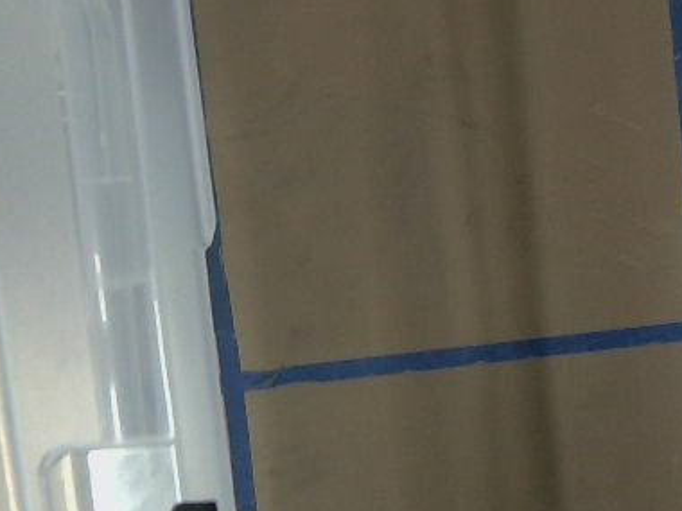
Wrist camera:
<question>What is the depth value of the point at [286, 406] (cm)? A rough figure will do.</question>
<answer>about 42 cm</answer>
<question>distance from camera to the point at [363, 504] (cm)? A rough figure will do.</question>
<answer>about 42 cm</answer>
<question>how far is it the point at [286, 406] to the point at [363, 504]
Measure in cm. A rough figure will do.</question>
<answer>about 6 cm</answer>
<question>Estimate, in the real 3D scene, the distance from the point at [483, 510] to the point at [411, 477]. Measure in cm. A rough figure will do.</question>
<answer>about 4 cm</answer>
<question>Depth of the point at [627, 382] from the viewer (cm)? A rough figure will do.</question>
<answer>about 41 cm</answer>
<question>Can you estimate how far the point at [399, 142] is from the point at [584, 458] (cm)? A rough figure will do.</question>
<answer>about 18 cm</answer>
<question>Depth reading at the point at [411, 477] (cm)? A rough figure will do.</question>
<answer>about 42 cm</answer>
